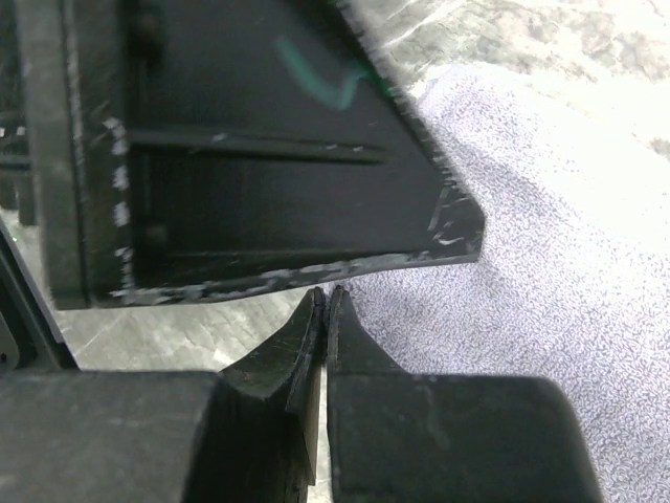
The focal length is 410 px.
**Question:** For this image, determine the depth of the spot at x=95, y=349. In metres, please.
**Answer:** 0.245 m.

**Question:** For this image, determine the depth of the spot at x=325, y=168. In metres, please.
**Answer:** 0.077 m.

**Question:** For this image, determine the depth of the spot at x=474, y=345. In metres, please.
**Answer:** 0.165 m.

